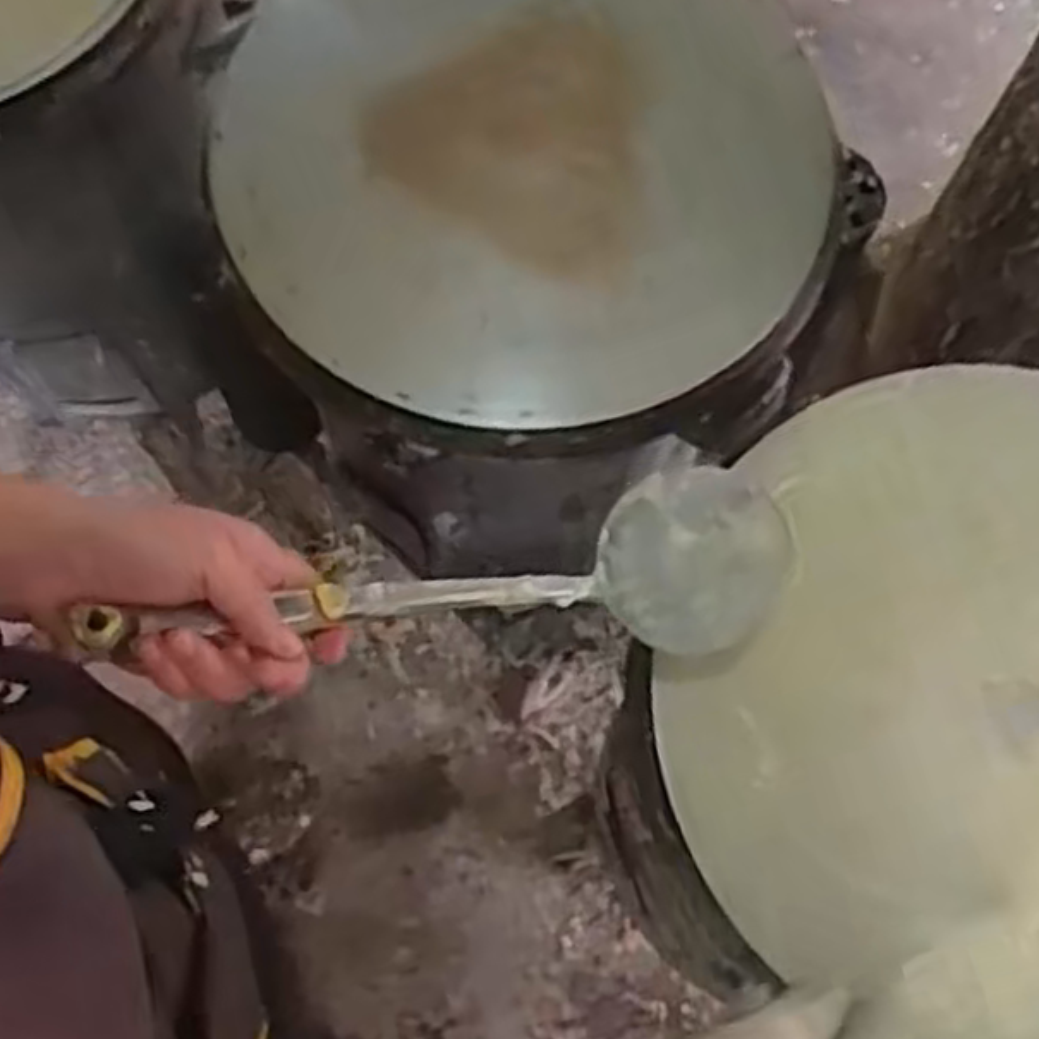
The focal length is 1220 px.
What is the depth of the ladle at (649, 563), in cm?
55.7
